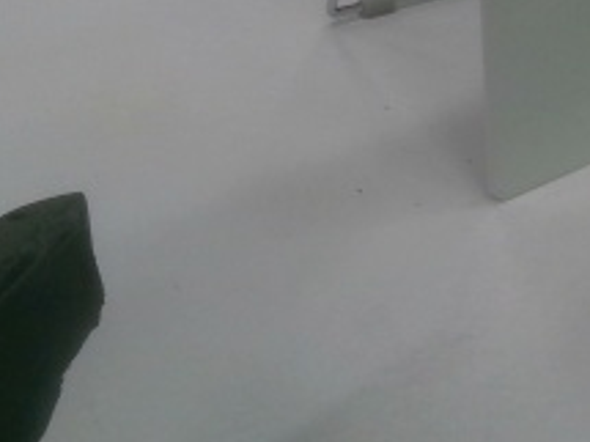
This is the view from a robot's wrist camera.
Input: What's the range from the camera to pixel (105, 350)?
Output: about 171 mm
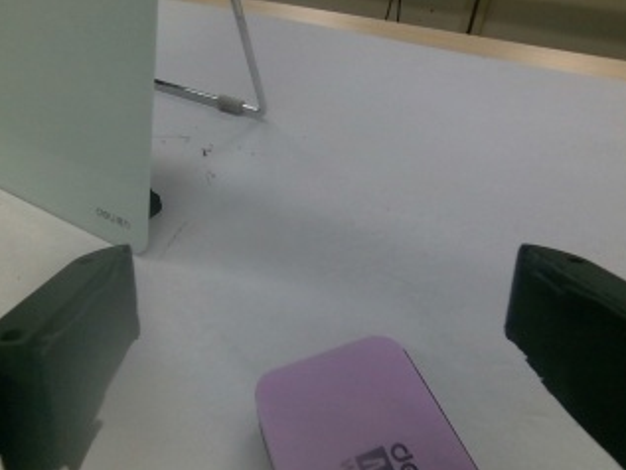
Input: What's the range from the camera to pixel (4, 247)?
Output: about 202 mm
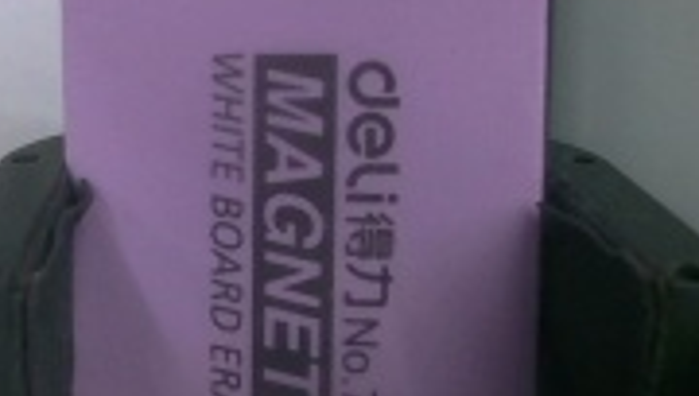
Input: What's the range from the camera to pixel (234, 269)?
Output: about 88 mm
